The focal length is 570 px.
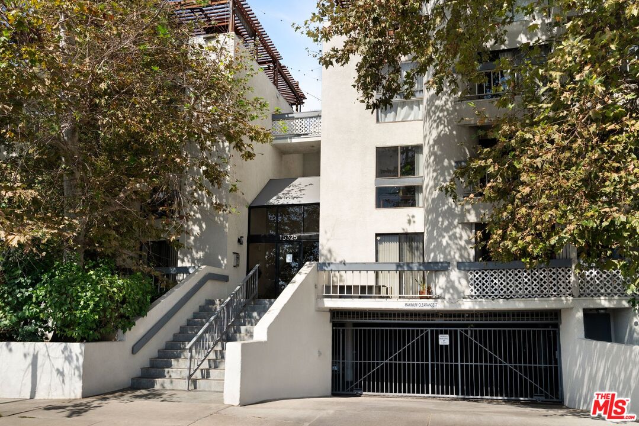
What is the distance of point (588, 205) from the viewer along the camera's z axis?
31.5 ft

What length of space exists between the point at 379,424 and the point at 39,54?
9508 millimetres

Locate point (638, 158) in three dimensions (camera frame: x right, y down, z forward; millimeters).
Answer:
(6450, -1107, 11438)

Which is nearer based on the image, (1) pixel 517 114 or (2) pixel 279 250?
(1) pixel 517 114

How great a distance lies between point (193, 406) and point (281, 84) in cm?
2010

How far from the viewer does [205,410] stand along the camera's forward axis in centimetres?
1002

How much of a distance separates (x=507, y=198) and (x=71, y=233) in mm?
9419

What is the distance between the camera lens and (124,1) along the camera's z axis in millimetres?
14141

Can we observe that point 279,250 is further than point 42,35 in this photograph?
Yes

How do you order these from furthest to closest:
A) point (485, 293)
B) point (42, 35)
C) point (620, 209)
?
point (485, 293) → point (42, 35) → point (620, 209)

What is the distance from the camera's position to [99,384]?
474 inches

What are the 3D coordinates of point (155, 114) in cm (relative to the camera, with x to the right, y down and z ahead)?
(-400, -240, 1379)

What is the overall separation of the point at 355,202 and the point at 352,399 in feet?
21.7

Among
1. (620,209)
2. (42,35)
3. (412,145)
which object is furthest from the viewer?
(412,145)

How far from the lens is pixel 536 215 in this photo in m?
10.4

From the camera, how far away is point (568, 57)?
9.95 metres

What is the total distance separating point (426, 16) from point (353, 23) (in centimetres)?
168

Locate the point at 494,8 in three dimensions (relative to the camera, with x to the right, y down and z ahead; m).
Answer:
(3.82, -4.46, 12.33)

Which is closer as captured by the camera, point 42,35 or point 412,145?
point 42,35

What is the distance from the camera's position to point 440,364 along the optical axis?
17.7 m

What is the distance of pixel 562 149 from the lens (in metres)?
10.5

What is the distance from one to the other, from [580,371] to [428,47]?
8.49 m

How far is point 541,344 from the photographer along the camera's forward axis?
53.2 ft
